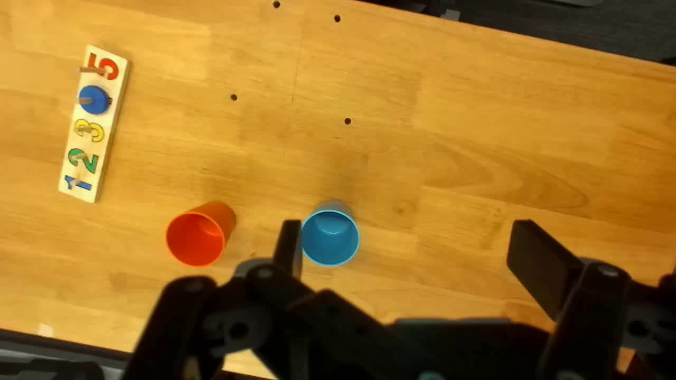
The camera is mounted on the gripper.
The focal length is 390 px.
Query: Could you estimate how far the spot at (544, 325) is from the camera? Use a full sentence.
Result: The scene depth at the spot at (544, 325) is 59.8 centimeters.
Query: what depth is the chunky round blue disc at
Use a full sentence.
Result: The estimated depth of the chunky round blue disc from the camera is 53.3 centimeters.
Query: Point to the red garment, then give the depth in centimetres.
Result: I'd need a view that shows the red garment, and this one doesn't.
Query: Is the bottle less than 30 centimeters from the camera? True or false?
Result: I'd need a view that shows the bottle, and this one doesn't.
